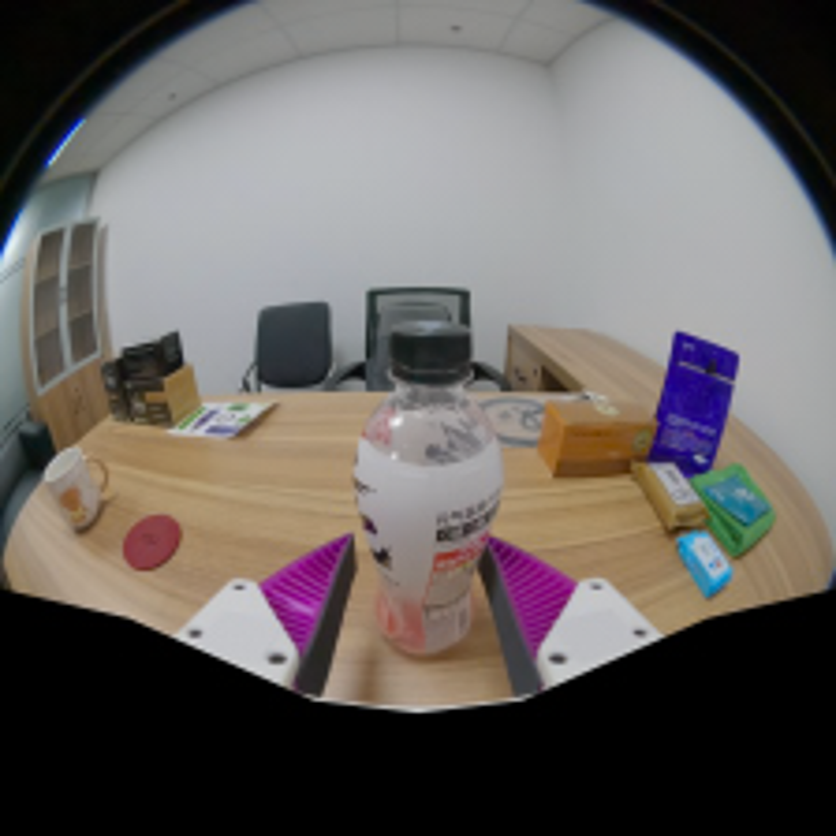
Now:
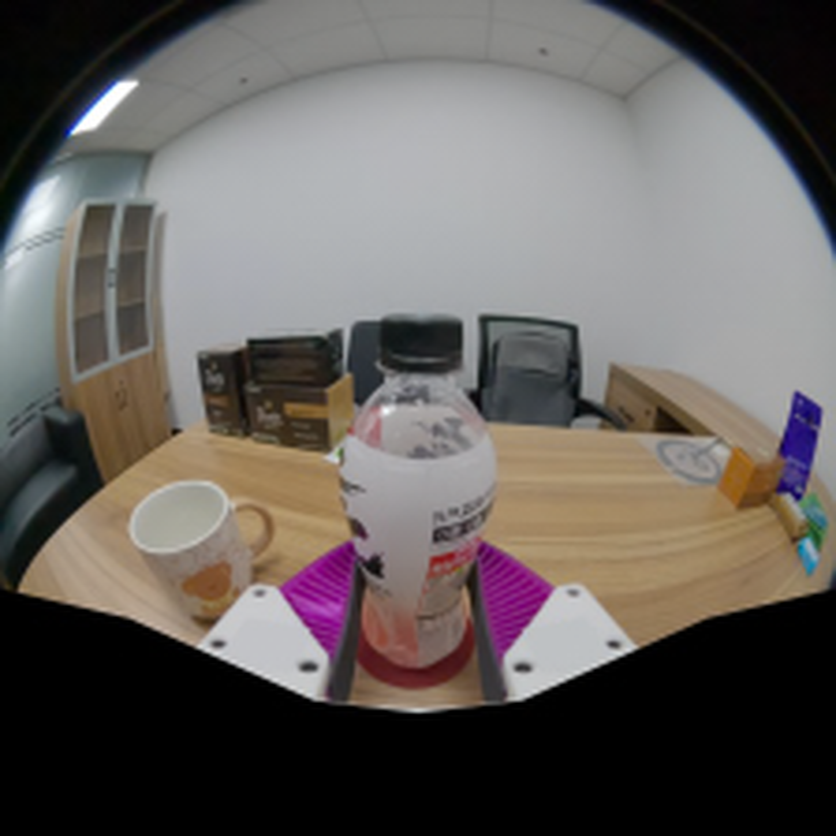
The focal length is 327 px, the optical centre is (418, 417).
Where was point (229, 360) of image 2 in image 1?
[115, 365]
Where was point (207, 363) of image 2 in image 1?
[105, 369]
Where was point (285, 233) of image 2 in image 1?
[204, 232]
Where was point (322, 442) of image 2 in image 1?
[168, 419]
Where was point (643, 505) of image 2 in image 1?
hidden
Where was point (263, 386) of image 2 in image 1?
[132, 382]
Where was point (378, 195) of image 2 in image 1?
[284, 187]
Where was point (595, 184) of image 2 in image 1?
[502, 150]
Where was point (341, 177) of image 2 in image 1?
[252, 173]
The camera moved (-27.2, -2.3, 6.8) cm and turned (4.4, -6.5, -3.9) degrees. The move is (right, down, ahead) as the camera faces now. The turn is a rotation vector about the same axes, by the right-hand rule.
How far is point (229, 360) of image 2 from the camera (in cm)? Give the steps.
Match in image 1: (115, 365)
Lens distortion: too large to triangulate
Estimated depth ≈ 44.1 cm
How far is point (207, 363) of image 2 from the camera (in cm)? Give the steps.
Match in image 1: (105, 369)
Lens distortion: too large to triangulate
Estimated depth ≈ 45.2 cm
